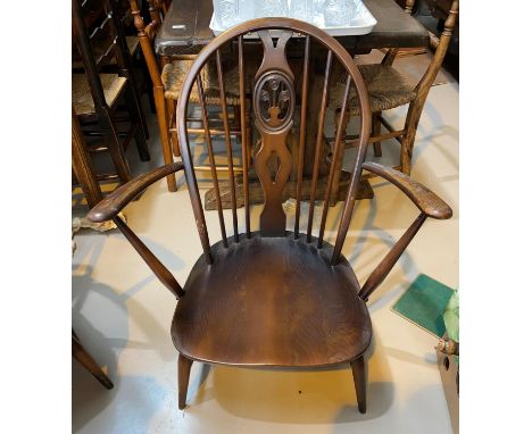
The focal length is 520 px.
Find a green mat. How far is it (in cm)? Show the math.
Pixel: (425, 305)
Opposite edges: (417, 276), (433, 334)
Size in the image = √((433 − 417)² + (334 − 276)²) = 60 px
Real size ≈ 21.2 cm
Depth = focal length × real size ÷ size in the image = 520 × 21.2 ÷ 60 = 183.7 cm
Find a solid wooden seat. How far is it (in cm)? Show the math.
Pixel: (272, 306)
Opposite edges: (179, 303), (365, 308)
Size in the image = √((365 − 179)² + (308 − 303)²) = 186 px
Real size ≈ 47.3 cm
Depth = focal length × real size ÷ size in the image = 520 × 47.3 ÷ 186 = 132.2 cm
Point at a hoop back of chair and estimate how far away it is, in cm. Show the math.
Pixel: (274, 125)
Opposite edges: (272, 234), (276, 18)
Size in the image = √((276 − 272)² + (234 − 18)²) = 216 px
Real size ≈ 56.3 cm
Depth = focal length × real size ÷ size in the image = 520 × 56.3 ÷ 216 = 135.5 cm
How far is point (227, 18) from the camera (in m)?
1.773
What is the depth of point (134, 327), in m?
1.755
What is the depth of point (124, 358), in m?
1.662
